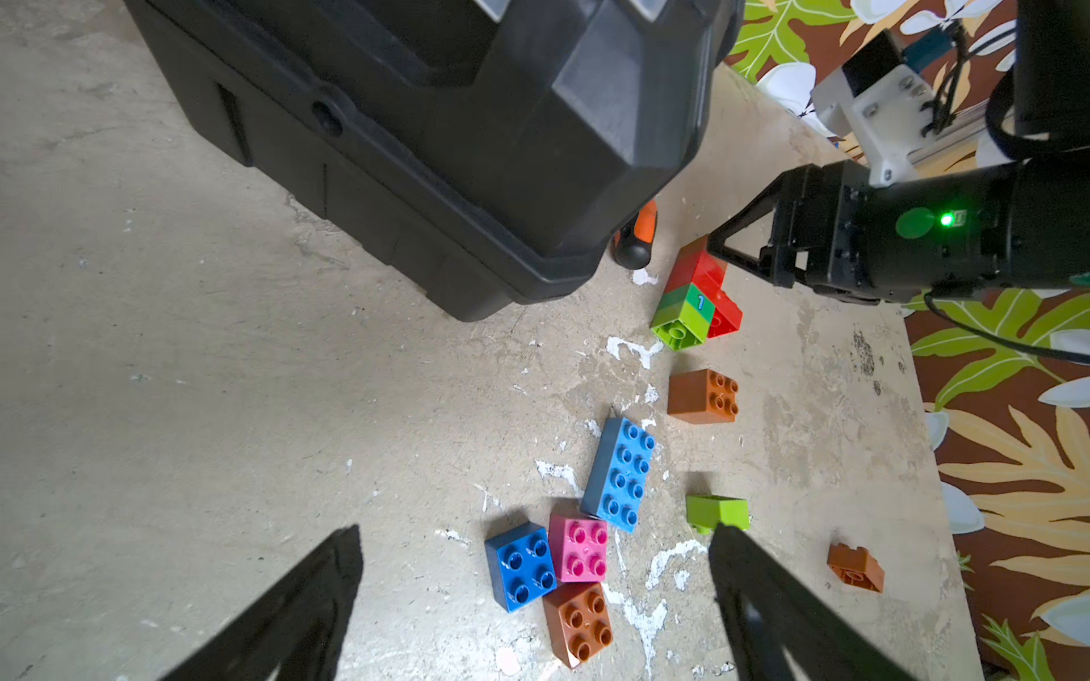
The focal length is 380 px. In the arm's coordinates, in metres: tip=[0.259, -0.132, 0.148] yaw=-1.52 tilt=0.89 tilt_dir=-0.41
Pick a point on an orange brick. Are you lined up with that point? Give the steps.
Orange brick: pixel (580, 625)
Going straight down, the gripper lands at: (420, 502)
Offset right in the image ≈ 0.089 m
Offset up in the image ≈ -0.062 m
Image right, in the arm's axes = (cos(yaw), sin(yaw)) = (cos(-1.52), sin(-1.52)) = (0.051, -0.999)
Image up, in the arm's axes = (-sin(yaw), cos(yaw)) = (0.999, 0.051)
Move = offset right * image right + offset up * image up = 0.089 * (0.051, -0.999) + (-0.062) * (0.999, 0.051) = (-0.057, -0.092) m
Target = tip + move = (0.259, -0.132) + (-0.057, -0.092) = (0.202, -0.224) m
Length of the move = sqrt((-0.057)^2 + (-0.092)^2) = 0.108 m
Lined up (within 0.02 m)? 0.108 >= 0.02, so no
